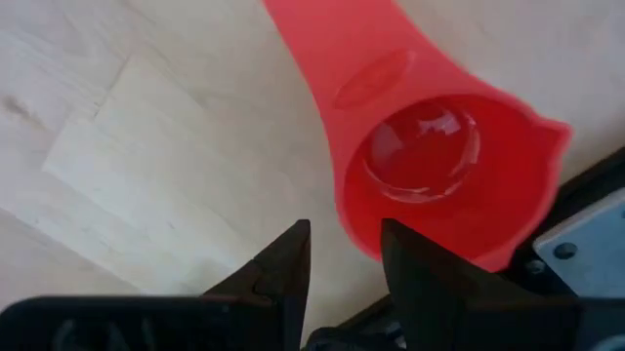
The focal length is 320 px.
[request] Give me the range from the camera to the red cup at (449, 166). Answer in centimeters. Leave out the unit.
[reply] 14.2
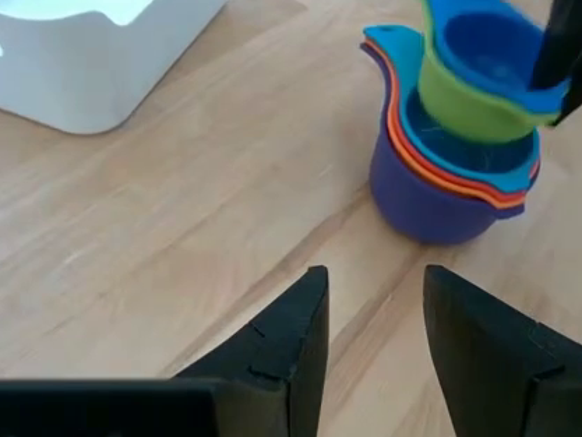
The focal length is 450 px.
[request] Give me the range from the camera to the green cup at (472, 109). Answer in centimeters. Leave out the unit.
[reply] 18.3
